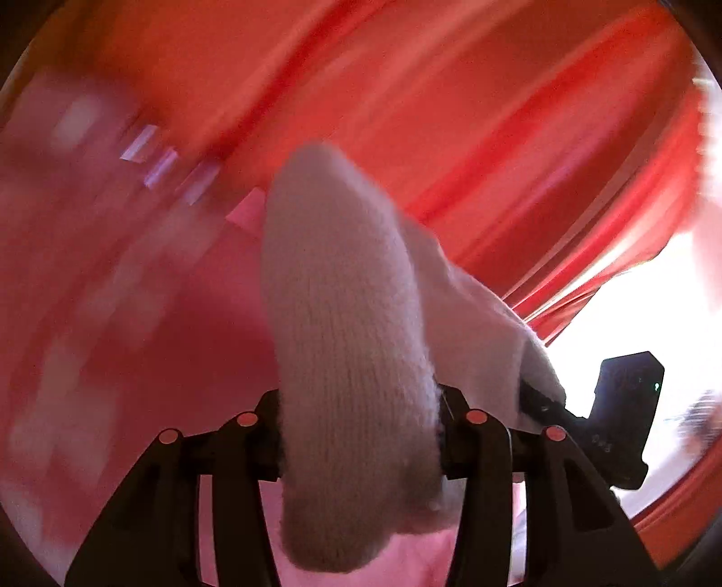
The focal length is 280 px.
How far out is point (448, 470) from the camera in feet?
0.23

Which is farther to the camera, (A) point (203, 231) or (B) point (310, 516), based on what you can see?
(A) point (203, 231)

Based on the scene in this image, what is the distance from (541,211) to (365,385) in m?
0.57

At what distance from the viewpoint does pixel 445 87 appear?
0.33m

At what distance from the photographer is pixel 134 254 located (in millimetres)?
229

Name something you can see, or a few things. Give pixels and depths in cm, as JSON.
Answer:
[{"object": "curtain", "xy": [474, 135], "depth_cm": 38.9}]

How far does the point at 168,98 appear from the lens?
245 mm

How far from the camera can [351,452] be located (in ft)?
0.23

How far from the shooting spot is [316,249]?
0.10 metres

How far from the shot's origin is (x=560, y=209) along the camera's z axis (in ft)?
1.47

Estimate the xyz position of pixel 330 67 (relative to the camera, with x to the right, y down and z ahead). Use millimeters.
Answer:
(-46, -334, 298)

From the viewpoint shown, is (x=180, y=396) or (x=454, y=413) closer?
(x=454, y=413)

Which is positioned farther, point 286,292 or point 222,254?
point 222,254

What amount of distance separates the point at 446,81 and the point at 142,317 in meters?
0.52

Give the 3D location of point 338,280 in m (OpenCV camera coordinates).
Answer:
(-0.008, -0.006, 0.093)

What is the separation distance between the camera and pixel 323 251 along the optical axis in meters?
0.10

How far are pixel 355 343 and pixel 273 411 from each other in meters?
0.04

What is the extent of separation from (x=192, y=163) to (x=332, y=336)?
459mm
